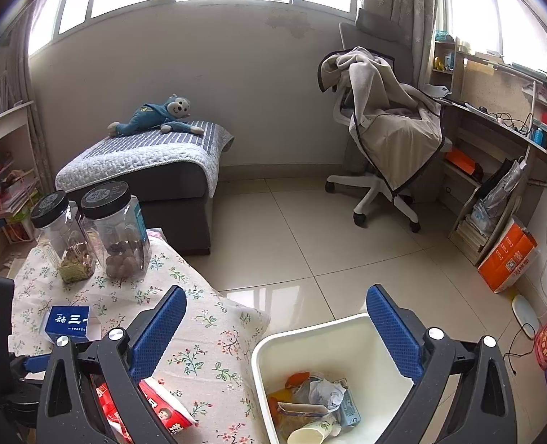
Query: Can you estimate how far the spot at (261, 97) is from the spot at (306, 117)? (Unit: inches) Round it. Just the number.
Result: 11
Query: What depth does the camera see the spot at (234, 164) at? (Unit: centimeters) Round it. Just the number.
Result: 122
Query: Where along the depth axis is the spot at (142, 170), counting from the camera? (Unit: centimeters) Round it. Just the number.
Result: 51
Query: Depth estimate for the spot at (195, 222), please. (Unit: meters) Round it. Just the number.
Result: 0.66
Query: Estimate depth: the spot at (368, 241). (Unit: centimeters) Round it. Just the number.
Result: 89
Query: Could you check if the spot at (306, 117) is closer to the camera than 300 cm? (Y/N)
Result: Y.
